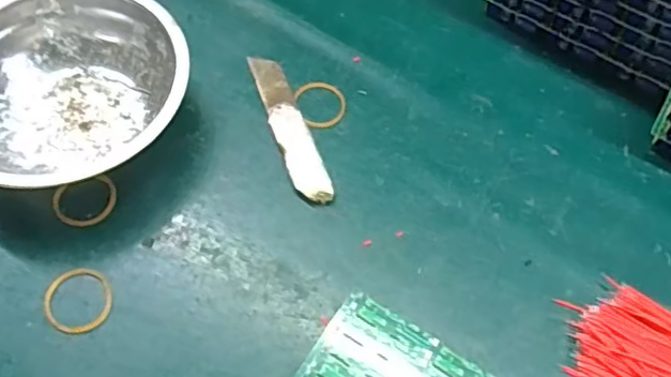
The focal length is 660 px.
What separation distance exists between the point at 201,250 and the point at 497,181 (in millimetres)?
161

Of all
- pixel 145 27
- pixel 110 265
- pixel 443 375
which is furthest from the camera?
pixel 145 27

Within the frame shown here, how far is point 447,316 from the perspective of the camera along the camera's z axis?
12.58 inches

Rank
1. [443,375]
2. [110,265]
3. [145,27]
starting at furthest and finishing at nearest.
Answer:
[145,27] > [110,265] > [443,375]

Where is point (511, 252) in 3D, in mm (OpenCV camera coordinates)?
(90, 33, 339)

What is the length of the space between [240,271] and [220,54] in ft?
0.457

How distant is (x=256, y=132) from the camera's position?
364mm

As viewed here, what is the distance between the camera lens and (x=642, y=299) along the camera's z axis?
0.323 m

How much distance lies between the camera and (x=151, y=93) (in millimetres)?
369

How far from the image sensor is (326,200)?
1.128 ft

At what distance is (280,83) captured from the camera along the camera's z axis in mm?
379

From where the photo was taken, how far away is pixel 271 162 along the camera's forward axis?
1.164 ft

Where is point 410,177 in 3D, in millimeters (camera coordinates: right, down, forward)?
(41, -6, 355)

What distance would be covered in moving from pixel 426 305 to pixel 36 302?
0.607ft

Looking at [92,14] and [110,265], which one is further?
[92,14]

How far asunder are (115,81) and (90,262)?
0.110 m

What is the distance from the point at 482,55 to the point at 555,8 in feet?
0.164

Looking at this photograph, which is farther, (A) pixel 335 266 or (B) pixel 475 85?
(B) pixel 475 85

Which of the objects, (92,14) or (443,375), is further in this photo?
(92,14)

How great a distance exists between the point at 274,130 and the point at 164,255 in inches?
3.55

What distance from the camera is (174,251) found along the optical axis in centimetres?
32.8

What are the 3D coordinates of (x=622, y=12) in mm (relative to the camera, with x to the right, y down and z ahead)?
(160, -98, 362)

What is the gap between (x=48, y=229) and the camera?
1.083ft
